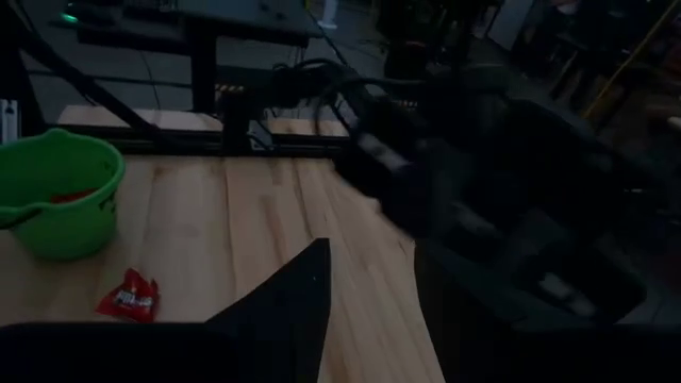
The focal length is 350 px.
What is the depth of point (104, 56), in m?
2.780
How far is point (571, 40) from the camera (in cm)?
262.2
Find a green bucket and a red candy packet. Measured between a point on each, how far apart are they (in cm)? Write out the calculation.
Green bucket: at (60, 163), depth ≈ 51.2 cm
Red candy packet: at (131, 302), depth ≈ 47.0 cm
Offset across the image ≈ 23.5 cm
Depth offset = 51.2 - 47.0 = 4.2 cm
Total distance = √(offset across the image² + depth offset²) = √(23.5² + 4.2²) = 23.9 cm
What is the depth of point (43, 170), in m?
0.501
